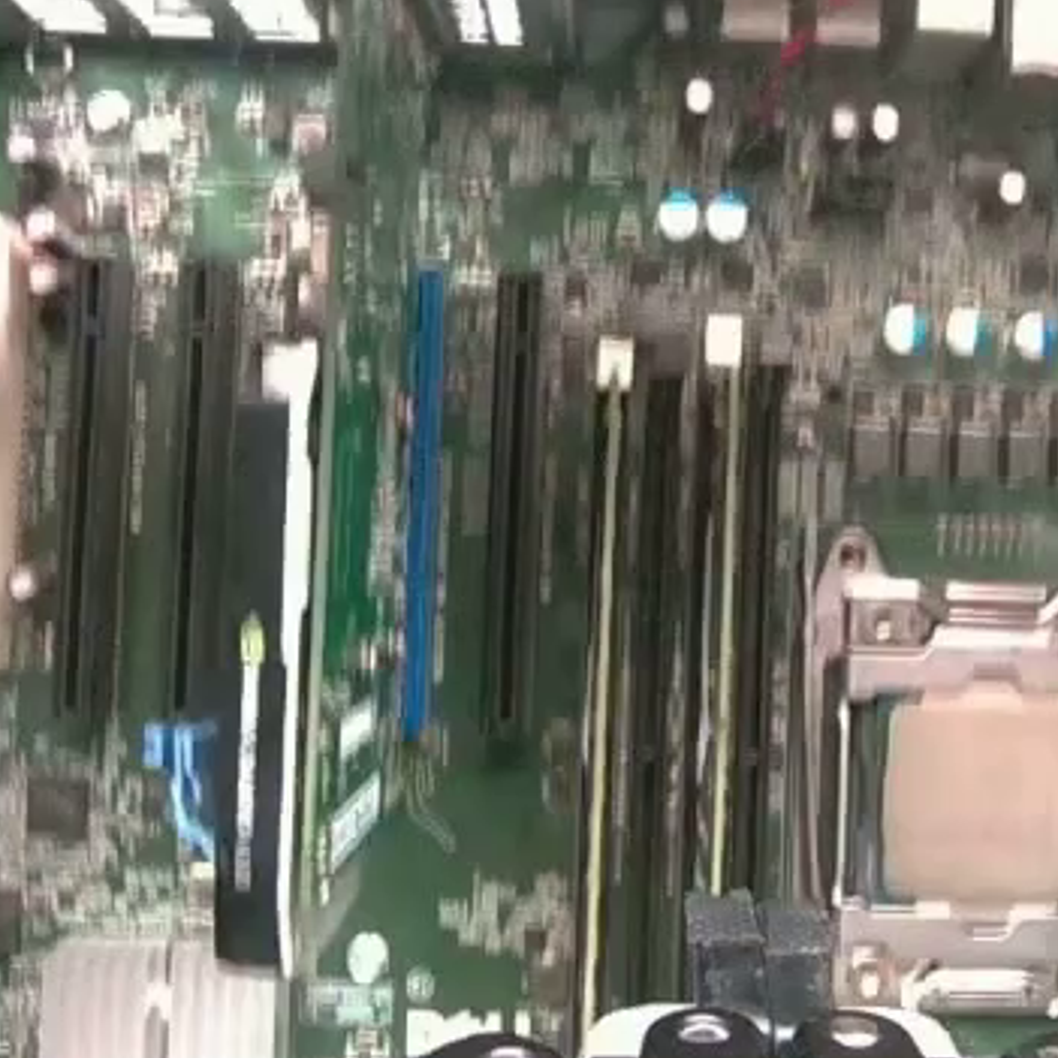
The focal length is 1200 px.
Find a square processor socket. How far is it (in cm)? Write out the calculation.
Pixel: (996, 770)
Opposite edges: (985, 902), (1002, 689)
Size in the image = sqrt((1002 - 985)**2 + (902 - 689)**2) = 214 px
Real size ~ 4.2 cm
Depth = focal length * real size / size in the image = 1200 * 4.2 / 214 = 23.6 cm
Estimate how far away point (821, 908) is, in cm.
23.5
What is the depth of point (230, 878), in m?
0.167
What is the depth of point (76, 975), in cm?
22.1
